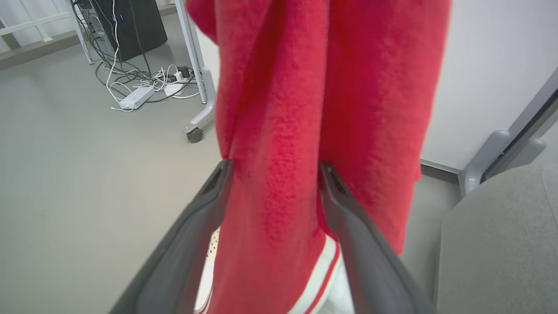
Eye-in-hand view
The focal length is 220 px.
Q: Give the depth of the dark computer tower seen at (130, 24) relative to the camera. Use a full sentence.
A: In this image, the depth of the dark computer tower seen at (130, 24) is roughly 151.7 cm.
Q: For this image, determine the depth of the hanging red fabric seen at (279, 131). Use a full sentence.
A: The hanging red fabric seen at (279, 131) sits 8.8 cm from the camera.
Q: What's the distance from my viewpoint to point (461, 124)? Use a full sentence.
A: From where the picture was taken, point (461, 124) is about 54.4 cm away.
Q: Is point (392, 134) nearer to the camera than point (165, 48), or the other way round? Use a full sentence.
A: Depth-wise, of point (165, 48) and point (392, 134), the nearer is point (392, 134).
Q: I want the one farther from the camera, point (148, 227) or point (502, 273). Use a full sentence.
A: Checking point (148, 227) against point (502, 273), the farther from the camera turns out to be point (148, 227).
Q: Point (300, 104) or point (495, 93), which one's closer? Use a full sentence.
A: In this photo, of point (495, 93) and point (300, 104), the one closer to the camera is point (300, 104).
